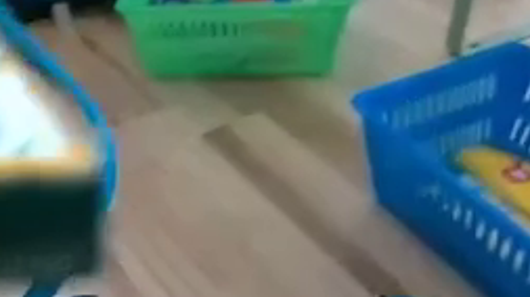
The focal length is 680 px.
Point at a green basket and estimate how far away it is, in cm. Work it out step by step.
Position in the image: (246, 38)
Opposite edges: (122, 14), (350, 5)
Apparent size = sqrt((350 - 122)**2 + (14 - 5)**2) = 228 px
True size ~ 14.5 cm
Distance = focal length * true size / apparent size = 680 * 14.5 / 228 = 43.2 cm
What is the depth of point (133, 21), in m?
0.45
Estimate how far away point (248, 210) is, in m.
0.36
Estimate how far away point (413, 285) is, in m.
0.32
